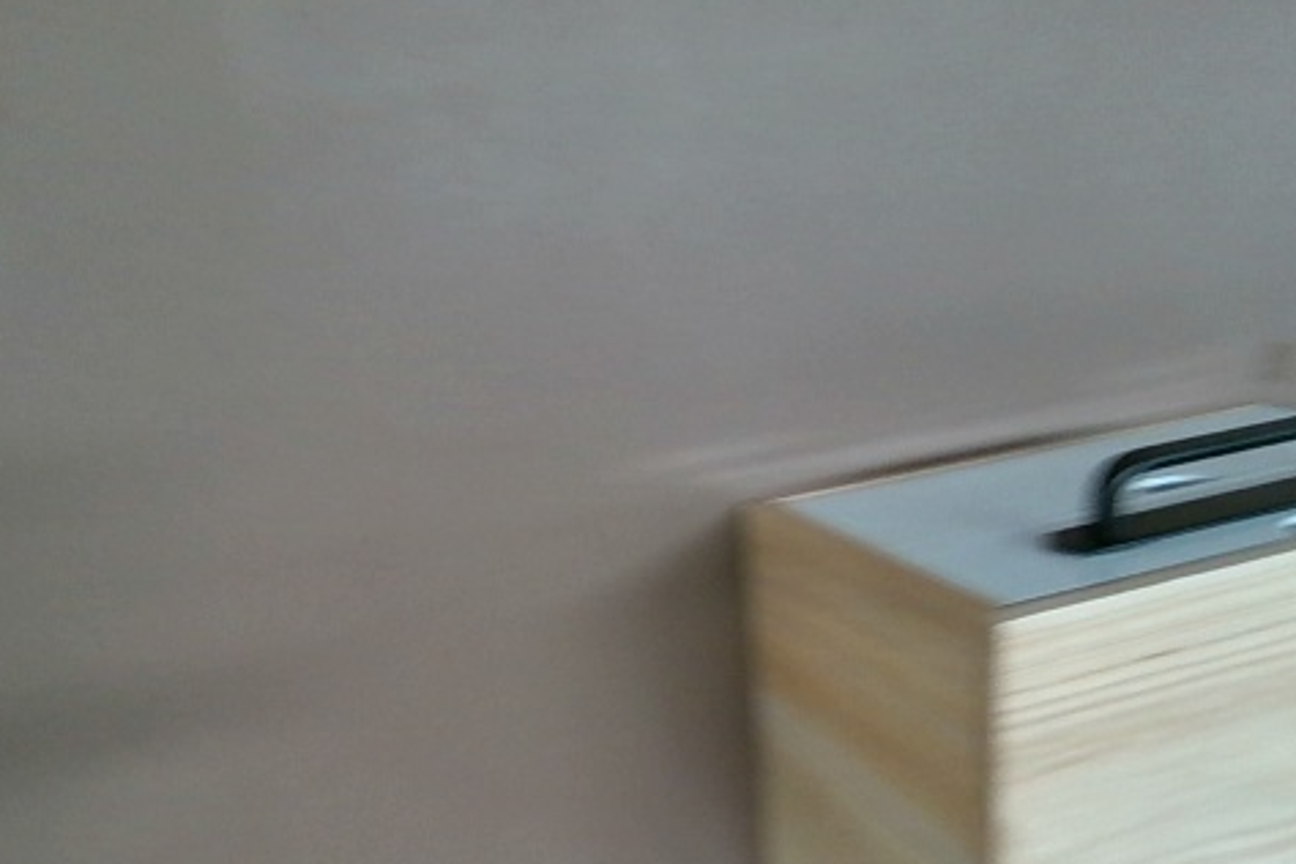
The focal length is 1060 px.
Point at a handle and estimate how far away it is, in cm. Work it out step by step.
Location: (1103, 534)
Opposite edges: (1241, 427), (1260, 512)
Apparent size = sqrt((1260 - 1241)**2 + (512 - 427)**2) = 87 px
Physical size ~ 3.6 cm
Distance = focal length * physical size / apparent size = 1060 * 3.6 / 87 = 43.9 cm
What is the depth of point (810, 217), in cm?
51.4
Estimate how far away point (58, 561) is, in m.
0.461
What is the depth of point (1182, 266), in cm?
58.3
